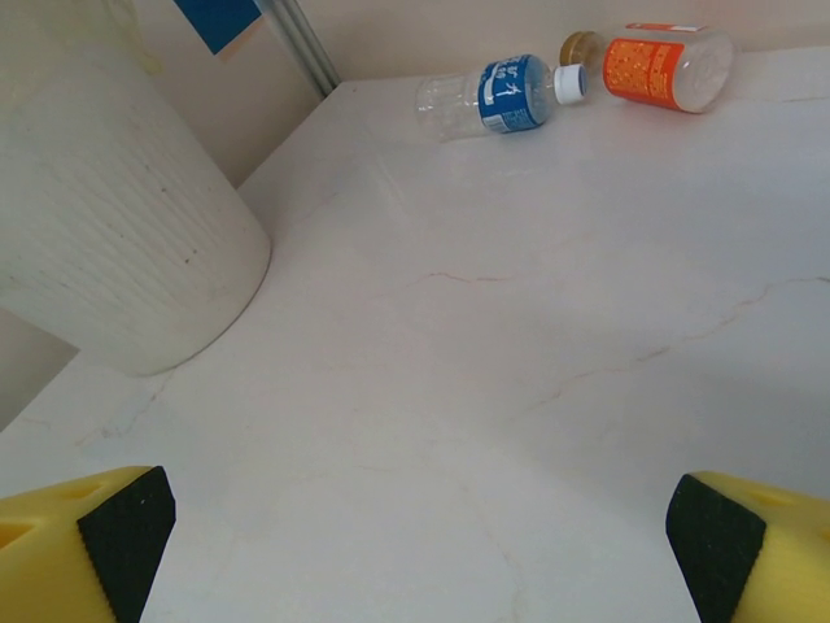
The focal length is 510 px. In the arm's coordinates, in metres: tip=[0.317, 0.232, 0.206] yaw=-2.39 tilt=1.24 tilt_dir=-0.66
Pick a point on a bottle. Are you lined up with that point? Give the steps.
Bottle: pixel (506, 97)
Spot straight below the gripper: below the image
Gap right in the image ~ 0.024 m
Gap up in the image ~ 0.410 m
Image right, in the arm's axes = (cos(yaw), sin(yaw)) = (cos(-2.39), sin(-2.39)) = (-0.731, -0.683)
Image up, in the arm's axes = (-sin(yaw), cos(yaw)) = (0.683, -0.731)
Move = gap right * image right + gap up * image up = 0.024 * (-0.731, -0.683) + 0.410 * (0.683, -0.731) = (0.262, -0.316) m
Goal = tip + move = (0.317, 0.232) + (0.262, -0.316) = (0.579, -0.084) m
Length of the move = sqrt(0.262**2 + (-0.316)**2) = 0.410 m
Lined up (within 0.02 m)? 0.410 >= 0.02, so no
